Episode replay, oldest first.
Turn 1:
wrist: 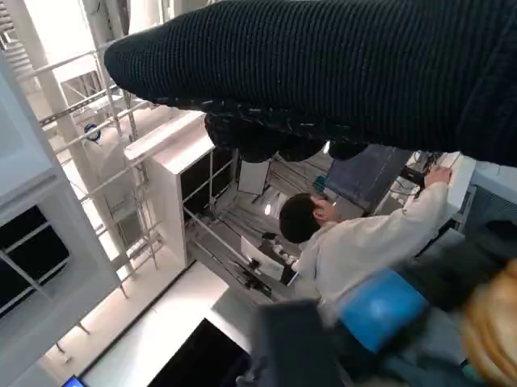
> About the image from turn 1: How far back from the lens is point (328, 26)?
around 2.4 inches
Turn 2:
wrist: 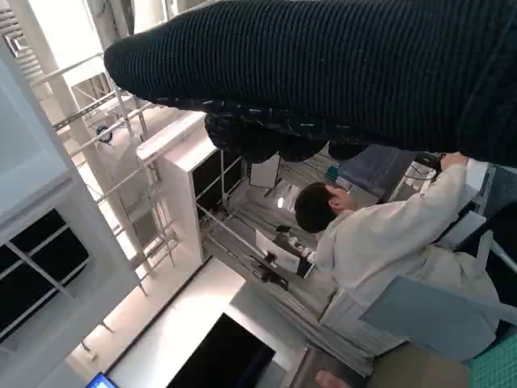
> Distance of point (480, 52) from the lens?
around 2.0 inches
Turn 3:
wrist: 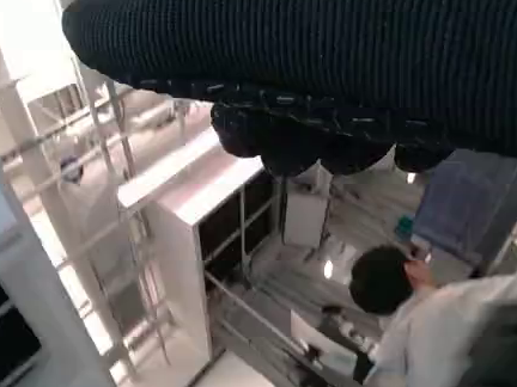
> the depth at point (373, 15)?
around 2.4 inches
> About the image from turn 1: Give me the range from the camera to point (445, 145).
around 2.4 inches
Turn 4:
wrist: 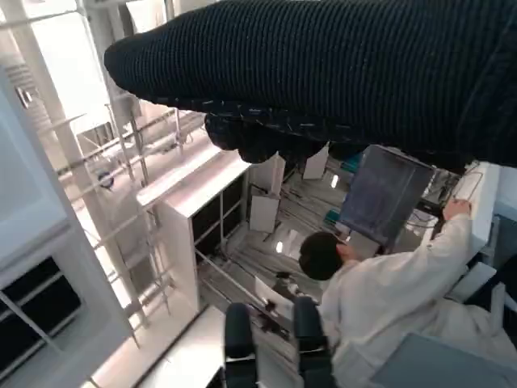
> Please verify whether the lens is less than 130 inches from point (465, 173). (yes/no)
yes
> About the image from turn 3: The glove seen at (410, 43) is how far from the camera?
around 2.4 inches
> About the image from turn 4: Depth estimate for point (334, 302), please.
around 44.2 inches
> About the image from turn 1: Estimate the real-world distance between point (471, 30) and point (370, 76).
around 0.6 inches
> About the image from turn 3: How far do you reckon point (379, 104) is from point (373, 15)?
around 0.5 inches
